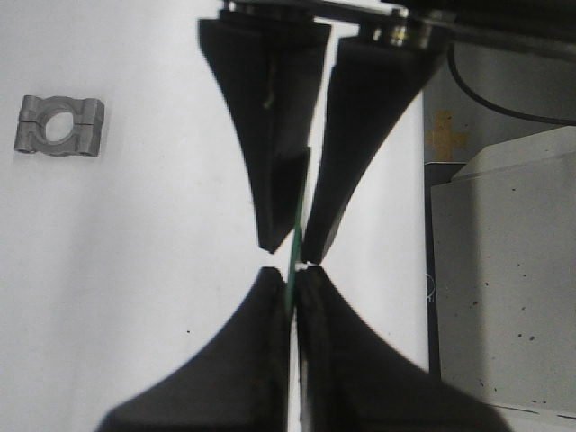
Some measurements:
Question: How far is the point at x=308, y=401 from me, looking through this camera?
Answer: 8.9 cm

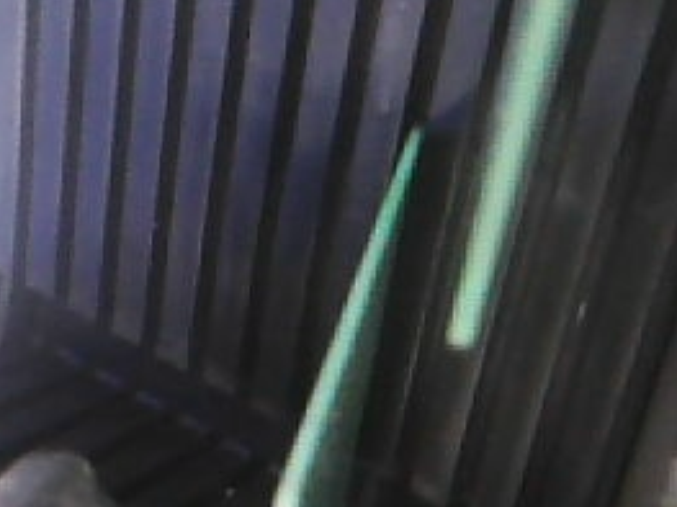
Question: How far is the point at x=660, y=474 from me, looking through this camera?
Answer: 16.0 cm

